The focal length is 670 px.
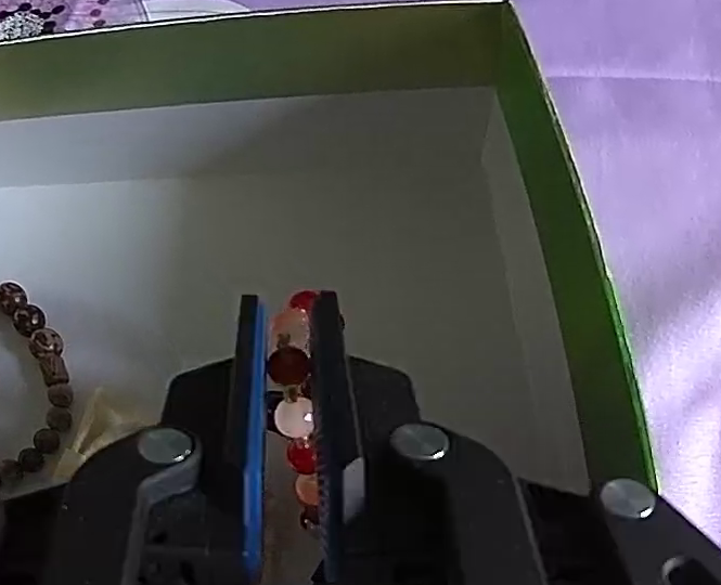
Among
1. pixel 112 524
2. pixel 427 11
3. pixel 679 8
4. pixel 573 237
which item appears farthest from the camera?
pixel 679 8

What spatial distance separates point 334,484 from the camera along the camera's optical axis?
81 mm

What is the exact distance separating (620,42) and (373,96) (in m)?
0.144

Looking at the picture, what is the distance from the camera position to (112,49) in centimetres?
18.3

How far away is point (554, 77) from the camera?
267 mm

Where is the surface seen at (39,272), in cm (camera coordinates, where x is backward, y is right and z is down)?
(-22.0, -11.4, -0.3)

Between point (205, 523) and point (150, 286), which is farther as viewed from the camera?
point (150, 286)

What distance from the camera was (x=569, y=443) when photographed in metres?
0.162

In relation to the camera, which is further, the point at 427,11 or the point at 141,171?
the point at 141,171

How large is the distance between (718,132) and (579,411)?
166 mm

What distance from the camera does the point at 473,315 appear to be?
0.699 feet

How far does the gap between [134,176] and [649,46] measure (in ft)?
0.774

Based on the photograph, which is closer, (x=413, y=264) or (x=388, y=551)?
(x=388, y=551)

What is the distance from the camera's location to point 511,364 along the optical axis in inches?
8.04

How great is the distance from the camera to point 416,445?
83 millimetres

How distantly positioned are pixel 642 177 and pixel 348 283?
4.77 inches

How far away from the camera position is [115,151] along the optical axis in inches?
8.80

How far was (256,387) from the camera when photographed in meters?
0.095

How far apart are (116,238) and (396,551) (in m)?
0.185

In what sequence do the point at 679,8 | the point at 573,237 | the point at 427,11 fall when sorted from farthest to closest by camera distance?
1. the point at 679,8
2. the point at 427,11
3. the point at 573,237

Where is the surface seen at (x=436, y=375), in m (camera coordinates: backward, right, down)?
(-0.204, 0.023, 0.026)

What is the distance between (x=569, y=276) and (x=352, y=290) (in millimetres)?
81

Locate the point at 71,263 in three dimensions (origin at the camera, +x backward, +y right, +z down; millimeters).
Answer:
(-222, -102, -7)
